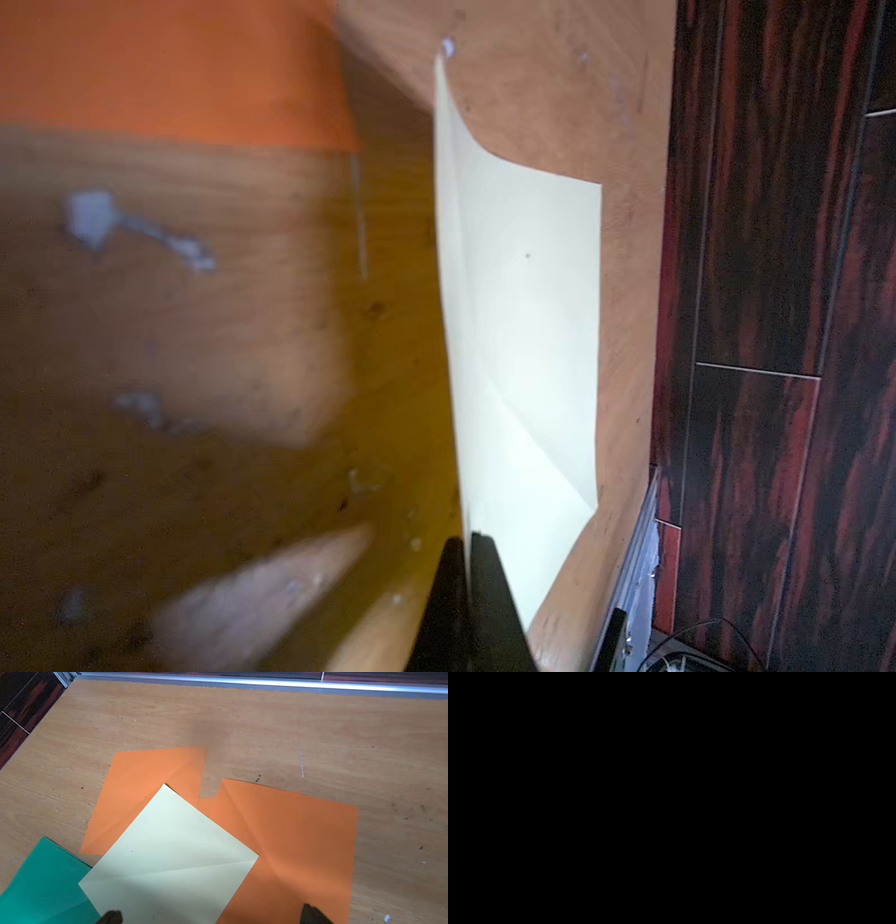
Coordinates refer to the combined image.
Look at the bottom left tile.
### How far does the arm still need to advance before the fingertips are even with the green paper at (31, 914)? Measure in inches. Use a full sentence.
Measured along the approach axis, the fingertips are short of the green paper at (31, 914) by 6.2 in.

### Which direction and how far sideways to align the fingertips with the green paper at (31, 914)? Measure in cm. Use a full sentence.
Taken left-right from the claw, the green paper at (31, 914) is located 26.2 cm left.

